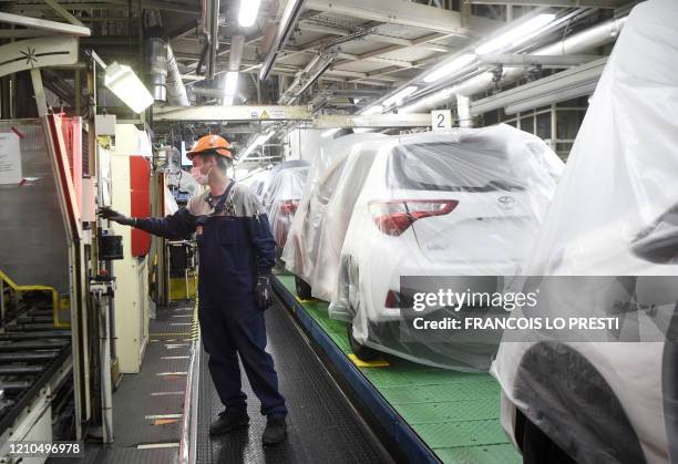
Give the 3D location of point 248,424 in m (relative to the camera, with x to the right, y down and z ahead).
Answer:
(-0.59, 1.26, 3.37)

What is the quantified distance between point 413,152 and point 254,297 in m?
1.41

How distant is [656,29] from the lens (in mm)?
1671

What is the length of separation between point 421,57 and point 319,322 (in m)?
4.93

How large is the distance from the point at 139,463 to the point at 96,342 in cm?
77

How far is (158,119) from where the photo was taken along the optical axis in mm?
8680

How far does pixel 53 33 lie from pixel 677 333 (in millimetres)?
3360

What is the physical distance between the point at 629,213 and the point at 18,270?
4.02 metres

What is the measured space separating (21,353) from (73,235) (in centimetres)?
113

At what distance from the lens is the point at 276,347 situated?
5211 millimetres

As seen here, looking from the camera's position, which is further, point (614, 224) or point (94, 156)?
point (94, 156)

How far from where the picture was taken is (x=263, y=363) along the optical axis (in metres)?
3.12

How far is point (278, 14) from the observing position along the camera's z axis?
17.6 feet

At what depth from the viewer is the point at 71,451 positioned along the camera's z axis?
2926 millimetres

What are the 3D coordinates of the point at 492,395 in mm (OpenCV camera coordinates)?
(938, 1002, 3158)

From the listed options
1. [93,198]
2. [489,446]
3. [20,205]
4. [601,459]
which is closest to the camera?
[601,459]

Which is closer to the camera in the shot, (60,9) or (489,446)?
(489,446)

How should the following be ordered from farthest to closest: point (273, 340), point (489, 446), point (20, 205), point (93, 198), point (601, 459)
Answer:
point (273, 340), point (20, 205), point (93, 198), point (489, 446), point (601, 459)

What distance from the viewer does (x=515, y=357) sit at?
1.68 meters

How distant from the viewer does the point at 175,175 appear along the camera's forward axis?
9.42 metres

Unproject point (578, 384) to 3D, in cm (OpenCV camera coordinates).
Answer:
(66, 42, 142)

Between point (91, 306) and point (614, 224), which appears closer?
point (614, 224)

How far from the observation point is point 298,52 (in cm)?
746
